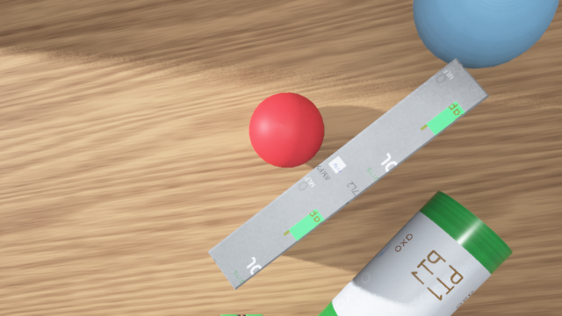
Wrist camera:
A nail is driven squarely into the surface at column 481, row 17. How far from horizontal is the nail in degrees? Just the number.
54
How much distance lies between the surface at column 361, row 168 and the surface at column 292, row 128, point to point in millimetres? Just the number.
59
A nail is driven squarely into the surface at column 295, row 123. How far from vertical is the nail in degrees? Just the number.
21
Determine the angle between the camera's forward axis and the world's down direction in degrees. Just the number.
9
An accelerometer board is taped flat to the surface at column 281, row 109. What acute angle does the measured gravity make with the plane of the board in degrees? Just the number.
64
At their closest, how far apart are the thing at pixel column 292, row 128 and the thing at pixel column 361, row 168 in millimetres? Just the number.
9
